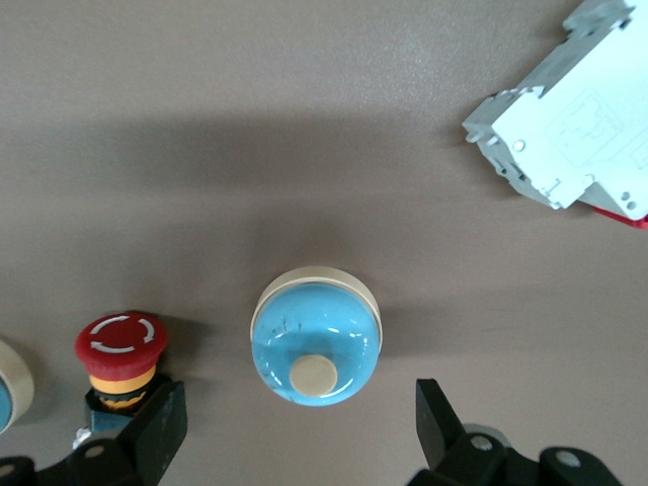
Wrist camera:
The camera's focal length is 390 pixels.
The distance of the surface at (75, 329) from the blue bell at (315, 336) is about 0.13 m.
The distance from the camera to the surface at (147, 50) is 0.16 m.
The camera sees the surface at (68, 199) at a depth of 0.18 m.
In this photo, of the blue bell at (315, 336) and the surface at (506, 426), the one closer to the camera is the blue bell at (315, 336).
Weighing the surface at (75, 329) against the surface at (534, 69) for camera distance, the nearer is the surface at (534, 69).
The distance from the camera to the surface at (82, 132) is 0.17 m.
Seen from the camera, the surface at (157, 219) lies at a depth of 0.18 m.
